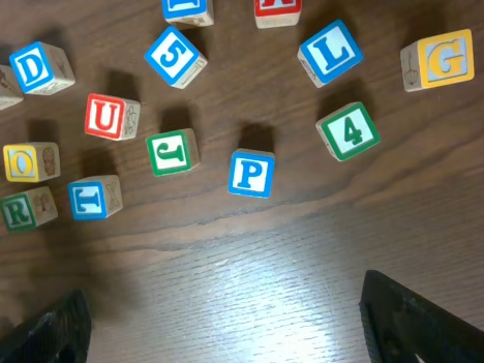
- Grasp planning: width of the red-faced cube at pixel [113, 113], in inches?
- Approx. 1.5 inches
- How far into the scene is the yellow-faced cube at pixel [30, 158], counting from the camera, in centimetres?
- Approx. 26.8 centimetres
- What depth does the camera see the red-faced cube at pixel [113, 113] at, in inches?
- Approx. 9.8 inches
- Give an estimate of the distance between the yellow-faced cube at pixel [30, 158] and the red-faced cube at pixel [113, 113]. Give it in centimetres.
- Approx. 8.2 centimetres
